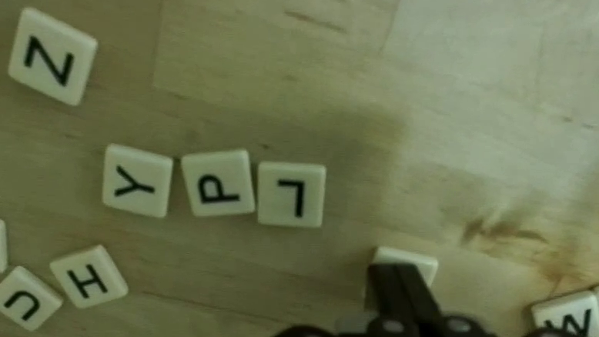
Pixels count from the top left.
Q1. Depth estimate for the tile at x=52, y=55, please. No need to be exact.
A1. Around 14 centimeters.

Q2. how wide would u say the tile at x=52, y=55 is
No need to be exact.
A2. 2 centimeters or so.

